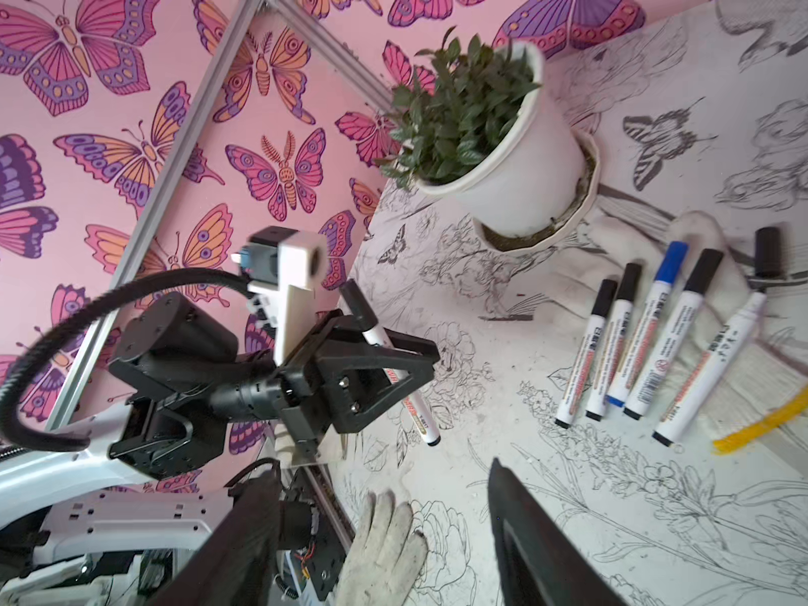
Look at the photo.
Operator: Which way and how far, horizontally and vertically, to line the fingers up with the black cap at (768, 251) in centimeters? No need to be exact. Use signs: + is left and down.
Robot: -28, 0
